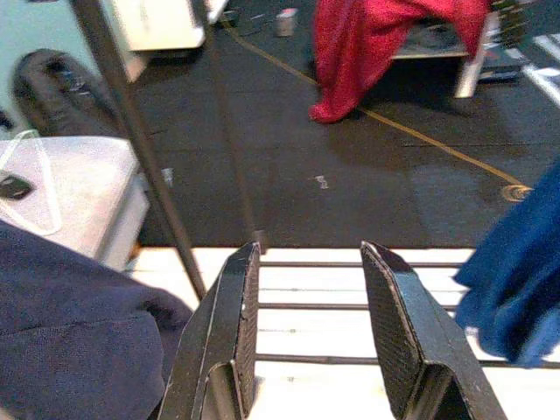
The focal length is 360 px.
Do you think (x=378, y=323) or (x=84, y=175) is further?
(x=84, y=175)

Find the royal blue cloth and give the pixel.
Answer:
(516,270)

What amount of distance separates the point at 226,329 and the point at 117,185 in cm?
74.3

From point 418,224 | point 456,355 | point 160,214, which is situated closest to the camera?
point 456,355

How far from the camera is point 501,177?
1126mm

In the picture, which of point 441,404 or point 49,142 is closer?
point 441,404

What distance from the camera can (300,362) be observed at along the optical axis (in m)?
0.778

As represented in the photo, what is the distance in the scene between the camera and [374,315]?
9.2 cm

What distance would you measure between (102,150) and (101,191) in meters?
0.130

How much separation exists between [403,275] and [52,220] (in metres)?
0.707

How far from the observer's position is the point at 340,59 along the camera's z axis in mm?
1287

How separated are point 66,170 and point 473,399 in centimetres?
83.0

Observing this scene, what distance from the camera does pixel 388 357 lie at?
81 mm

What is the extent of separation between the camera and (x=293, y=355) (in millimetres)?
787

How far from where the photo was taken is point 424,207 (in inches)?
41.77

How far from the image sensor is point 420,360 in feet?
0.222

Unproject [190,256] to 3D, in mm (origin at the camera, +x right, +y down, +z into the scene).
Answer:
(-99, 56, 390)

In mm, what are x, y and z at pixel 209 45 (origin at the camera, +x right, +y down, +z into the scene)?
(-114, -258, 570)
